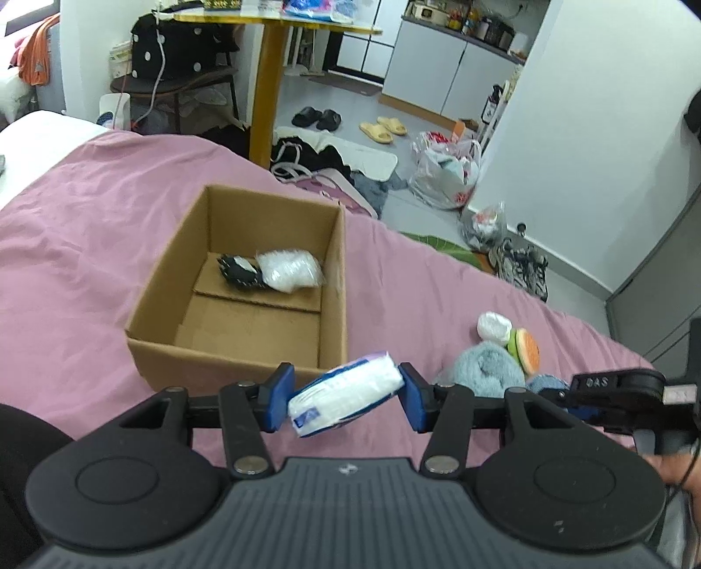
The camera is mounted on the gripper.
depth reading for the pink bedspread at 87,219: 13.9 inches.
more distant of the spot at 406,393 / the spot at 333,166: The spot at 333,166.
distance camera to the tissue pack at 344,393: 4.8 inches.
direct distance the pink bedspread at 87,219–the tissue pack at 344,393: 18.3 inches.
